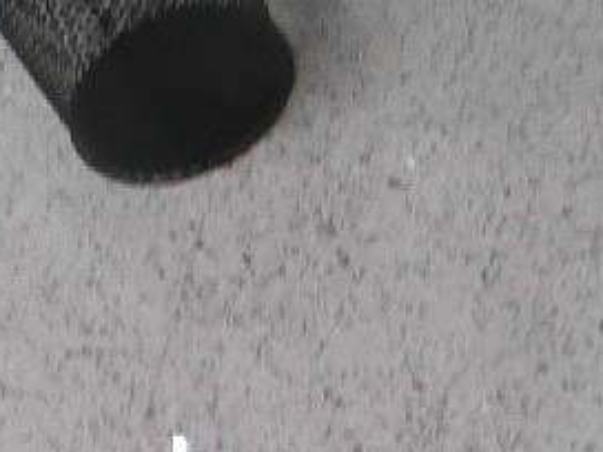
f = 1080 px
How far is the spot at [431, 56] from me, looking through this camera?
Approximately 35.6 cm.
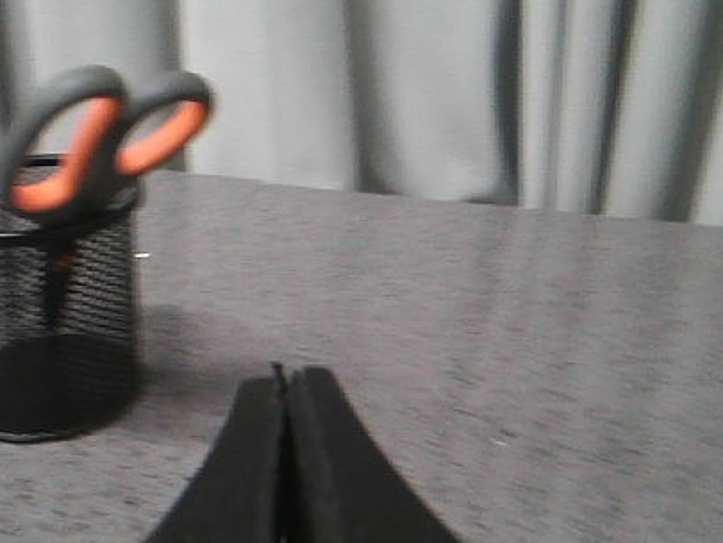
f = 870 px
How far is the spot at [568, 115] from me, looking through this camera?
Approximately 58.4 cm.
